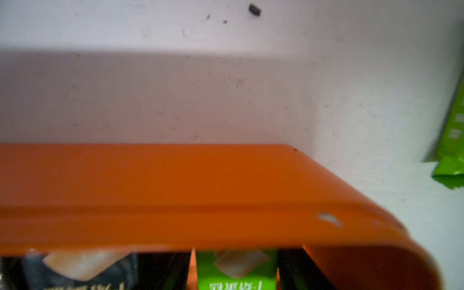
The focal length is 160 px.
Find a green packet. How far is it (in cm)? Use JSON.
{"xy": [224, 271], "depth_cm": 7.1}
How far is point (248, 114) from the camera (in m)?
0.082
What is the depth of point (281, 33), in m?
0.073
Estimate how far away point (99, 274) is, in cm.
6.1
